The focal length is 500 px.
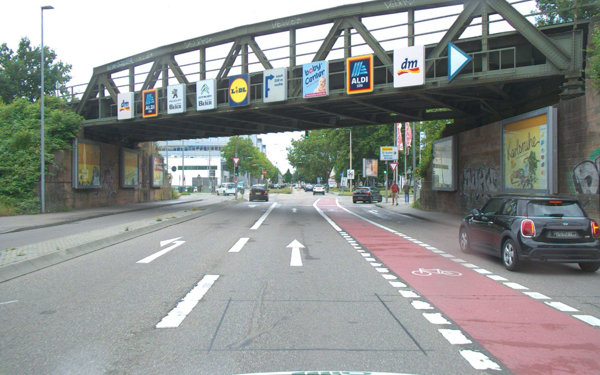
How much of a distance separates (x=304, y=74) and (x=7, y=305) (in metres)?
17.7

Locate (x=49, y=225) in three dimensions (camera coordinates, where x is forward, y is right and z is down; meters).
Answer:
(20.25, -10.24, 1.56)

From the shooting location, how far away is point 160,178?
161ft

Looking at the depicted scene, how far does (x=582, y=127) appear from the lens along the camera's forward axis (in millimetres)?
15466

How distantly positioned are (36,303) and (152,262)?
358 centimetres

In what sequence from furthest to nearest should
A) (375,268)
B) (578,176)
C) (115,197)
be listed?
(115,197)
(578,176)
(375,268)

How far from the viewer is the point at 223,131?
119ft

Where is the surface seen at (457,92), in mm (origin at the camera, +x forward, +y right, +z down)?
(22413, 6753, -3874)

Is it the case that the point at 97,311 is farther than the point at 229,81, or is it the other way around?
the point at 229,81

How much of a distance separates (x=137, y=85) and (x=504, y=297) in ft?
87.2

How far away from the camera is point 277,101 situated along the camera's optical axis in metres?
23.4

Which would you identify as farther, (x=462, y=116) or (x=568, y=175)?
(x=462, y=116)

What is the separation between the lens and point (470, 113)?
26.8 m

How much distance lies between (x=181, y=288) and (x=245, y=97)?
58.6 feet

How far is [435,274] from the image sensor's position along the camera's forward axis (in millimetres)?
9088

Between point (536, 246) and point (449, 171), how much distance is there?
19.1 metres

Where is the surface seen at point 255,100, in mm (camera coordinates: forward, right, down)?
(25697, -2507, -4073)

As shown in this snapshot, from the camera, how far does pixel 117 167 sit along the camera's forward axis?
37214 mm

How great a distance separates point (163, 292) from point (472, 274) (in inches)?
212

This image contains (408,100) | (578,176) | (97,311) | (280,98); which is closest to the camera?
(97,311)

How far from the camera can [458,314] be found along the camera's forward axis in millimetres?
6242

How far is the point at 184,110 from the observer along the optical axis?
26756 mm
